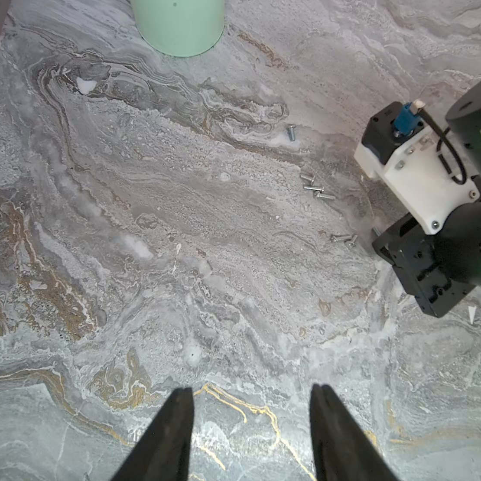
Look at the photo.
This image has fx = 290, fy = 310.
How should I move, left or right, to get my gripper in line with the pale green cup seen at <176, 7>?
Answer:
left
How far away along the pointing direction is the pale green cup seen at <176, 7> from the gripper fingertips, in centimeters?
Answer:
about 28cm
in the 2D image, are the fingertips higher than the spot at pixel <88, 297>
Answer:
no
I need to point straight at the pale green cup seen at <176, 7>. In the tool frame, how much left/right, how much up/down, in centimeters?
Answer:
7cm left and 14cm up
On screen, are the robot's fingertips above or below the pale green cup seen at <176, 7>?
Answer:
below
